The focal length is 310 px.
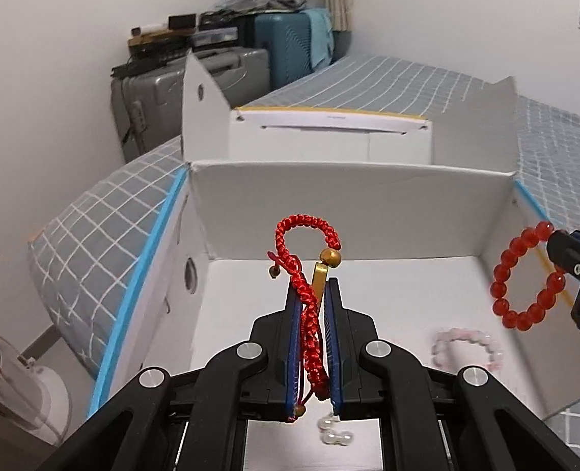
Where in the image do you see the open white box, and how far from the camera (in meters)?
[339, 209], 0.298 meters

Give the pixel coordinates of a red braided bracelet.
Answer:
(309, 275)

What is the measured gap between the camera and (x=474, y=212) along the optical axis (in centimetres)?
29.7

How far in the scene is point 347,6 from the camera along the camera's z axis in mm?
983

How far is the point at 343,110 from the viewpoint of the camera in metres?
0.49

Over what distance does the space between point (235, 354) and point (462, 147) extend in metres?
0.43

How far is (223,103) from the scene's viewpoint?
1.382ft

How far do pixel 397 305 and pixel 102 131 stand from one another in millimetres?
891

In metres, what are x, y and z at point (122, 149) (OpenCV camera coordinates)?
(-0.499, -0.245, 0.809)

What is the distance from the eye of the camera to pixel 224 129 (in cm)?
44.7

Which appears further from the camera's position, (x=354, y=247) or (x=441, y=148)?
(x=441, y=148)

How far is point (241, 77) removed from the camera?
2.684ft

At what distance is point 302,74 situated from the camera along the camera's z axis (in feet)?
3.37

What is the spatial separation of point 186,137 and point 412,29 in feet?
3.92

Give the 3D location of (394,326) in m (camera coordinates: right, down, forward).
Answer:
(0.098, 0.088, 0.279)

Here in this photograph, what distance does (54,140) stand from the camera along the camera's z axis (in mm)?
644

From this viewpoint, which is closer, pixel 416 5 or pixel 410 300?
pixel 410 300

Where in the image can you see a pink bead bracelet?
[467,346]

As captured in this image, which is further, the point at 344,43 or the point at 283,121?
the point at 344,43

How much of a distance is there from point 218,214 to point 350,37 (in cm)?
125.5
